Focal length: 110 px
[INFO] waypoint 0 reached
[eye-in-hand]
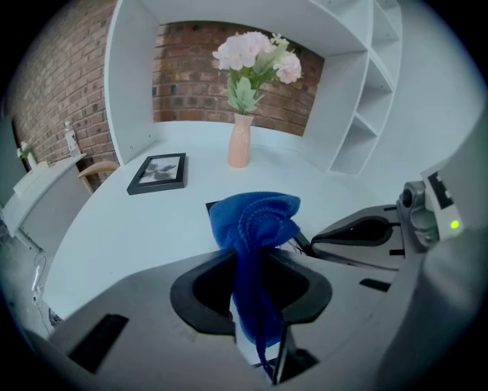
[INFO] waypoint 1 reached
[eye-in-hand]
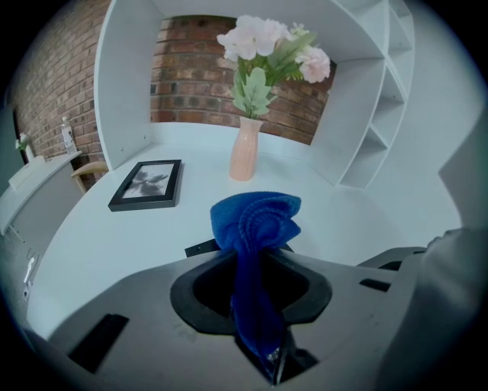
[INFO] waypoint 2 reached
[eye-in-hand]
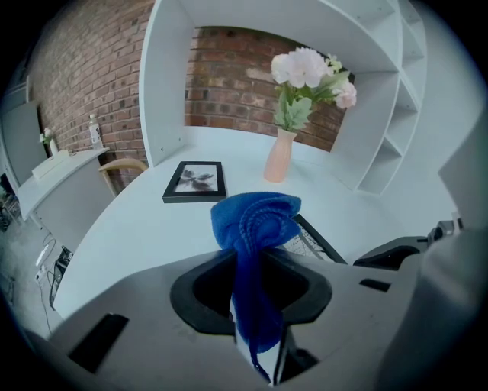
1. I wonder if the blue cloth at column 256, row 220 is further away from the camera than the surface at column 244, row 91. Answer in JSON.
{"result": false}
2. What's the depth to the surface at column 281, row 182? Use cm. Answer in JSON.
{"result_cm": 29.9}
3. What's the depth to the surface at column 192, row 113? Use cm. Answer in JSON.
{"result_cm": 42.4}
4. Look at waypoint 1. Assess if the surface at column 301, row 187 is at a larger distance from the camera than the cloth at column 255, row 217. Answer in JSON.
{"result": true}
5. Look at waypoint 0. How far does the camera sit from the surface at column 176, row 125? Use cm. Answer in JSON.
{"result_cm": 38.1}
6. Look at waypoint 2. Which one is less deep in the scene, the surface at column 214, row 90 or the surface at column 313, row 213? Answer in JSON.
{"result": "surface at column 313, row 213"}
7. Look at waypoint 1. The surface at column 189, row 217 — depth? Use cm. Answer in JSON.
{"result_cm": 15.4}
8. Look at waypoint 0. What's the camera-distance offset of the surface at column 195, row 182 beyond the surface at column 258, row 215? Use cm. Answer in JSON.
{"result_cm": 11.9}
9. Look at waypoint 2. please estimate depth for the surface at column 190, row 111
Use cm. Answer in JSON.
{"result_cm": 41.7}
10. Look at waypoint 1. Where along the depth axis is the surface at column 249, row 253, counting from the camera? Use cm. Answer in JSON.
{"result_cm": 9.9}
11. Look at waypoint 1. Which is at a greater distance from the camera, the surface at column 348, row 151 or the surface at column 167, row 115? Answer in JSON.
{"result": "surface at column 167, row 115"}
